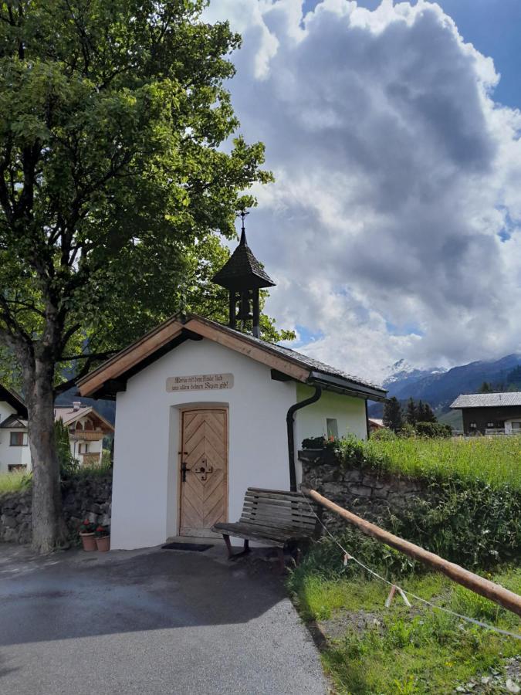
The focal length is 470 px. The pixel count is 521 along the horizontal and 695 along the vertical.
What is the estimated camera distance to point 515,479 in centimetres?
680

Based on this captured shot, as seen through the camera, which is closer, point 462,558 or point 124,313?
point 462,558

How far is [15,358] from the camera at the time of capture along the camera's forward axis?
12.4 meters

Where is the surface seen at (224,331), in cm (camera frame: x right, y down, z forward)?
(-64, -29, 846)

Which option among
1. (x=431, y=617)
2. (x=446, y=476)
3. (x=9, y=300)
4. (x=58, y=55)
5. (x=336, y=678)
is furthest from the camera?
(x=9, y=300)

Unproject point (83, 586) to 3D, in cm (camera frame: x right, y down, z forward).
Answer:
(-255, 345, 673)

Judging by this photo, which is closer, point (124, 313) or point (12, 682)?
point (12, 682)

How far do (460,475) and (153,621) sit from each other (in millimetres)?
4658

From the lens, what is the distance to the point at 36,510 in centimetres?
988

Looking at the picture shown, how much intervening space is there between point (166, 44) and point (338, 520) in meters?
11.5

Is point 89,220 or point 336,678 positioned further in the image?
point 89,220

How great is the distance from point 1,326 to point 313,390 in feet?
23.9

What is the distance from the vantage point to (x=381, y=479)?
23.7 ft

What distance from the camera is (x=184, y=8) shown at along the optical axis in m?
11.4

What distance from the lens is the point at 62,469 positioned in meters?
11.5

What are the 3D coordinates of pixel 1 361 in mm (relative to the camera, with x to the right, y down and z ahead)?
(-7177, 374, 12914)

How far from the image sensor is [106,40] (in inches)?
413

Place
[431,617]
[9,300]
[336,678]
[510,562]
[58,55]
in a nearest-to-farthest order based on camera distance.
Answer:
[336,678] < [431,617] < [510,562] < [58,55] < [9,300]

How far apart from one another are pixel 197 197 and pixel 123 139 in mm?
3408

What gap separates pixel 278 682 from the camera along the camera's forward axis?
147 inches

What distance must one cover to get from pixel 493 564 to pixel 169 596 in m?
4.14

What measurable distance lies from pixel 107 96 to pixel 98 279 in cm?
348

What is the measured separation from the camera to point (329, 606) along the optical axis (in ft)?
16.8
